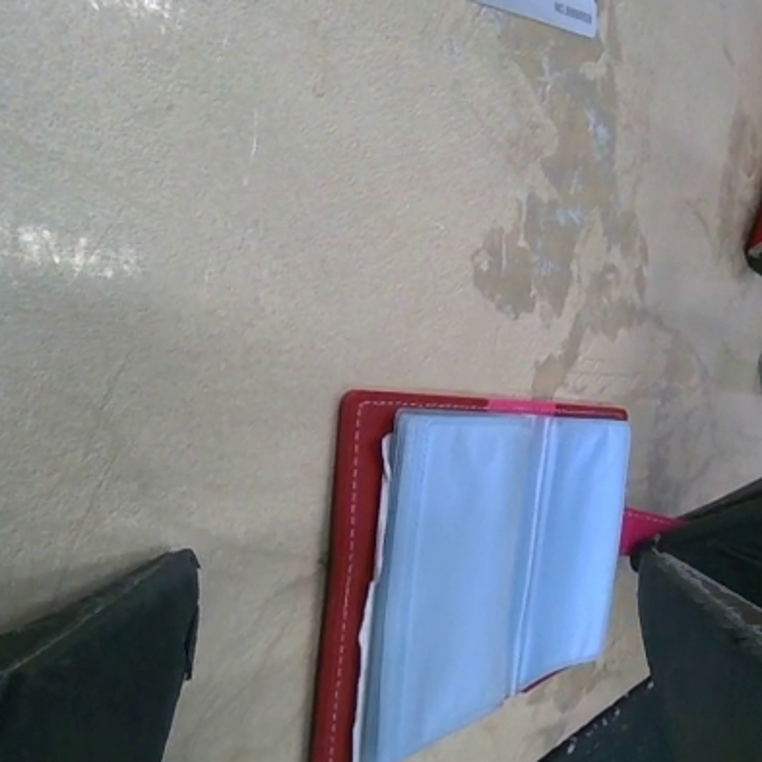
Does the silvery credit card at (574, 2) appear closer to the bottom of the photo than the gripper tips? no
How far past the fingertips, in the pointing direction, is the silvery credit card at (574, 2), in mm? ~184 millimetres
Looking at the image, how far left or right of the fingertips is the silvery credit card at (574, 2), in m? 0.047 metres to the right
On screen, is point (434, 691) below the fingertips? yes
